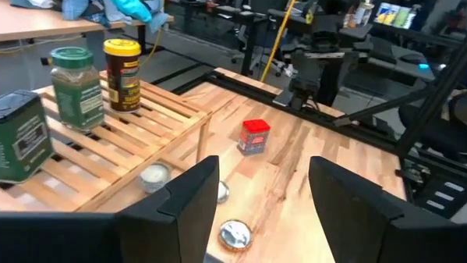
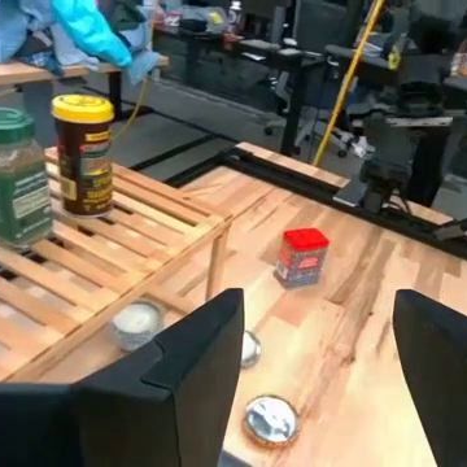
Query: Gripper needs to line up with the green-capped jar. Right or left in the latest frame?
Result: Left
